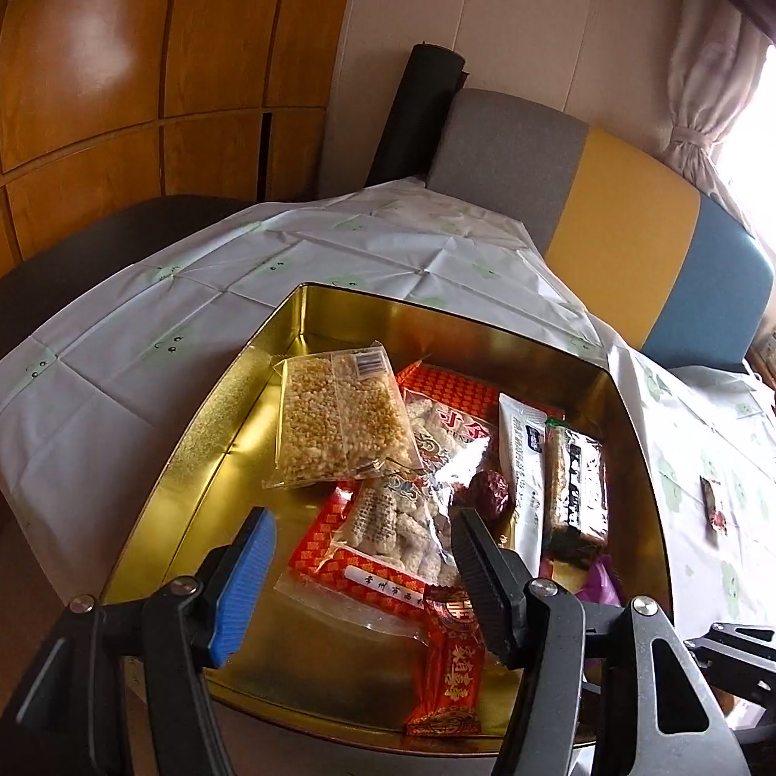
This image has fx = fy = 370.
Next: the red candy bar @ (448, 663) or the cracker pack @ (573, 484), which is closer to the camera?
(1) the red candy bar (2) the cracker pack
1
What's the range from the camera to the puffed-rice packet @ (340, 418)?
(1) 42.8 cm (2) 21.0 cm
2
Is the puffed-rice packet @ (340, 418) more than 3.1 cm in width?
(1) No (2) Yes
2
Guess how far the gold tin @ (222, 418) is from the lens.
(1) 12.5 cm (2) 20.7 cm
2
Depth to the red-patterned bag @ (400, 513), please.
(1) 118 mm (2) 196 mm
2
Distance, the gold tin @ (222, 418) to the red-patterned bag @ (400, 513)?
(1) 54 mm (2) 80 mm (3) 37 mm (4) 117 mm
4
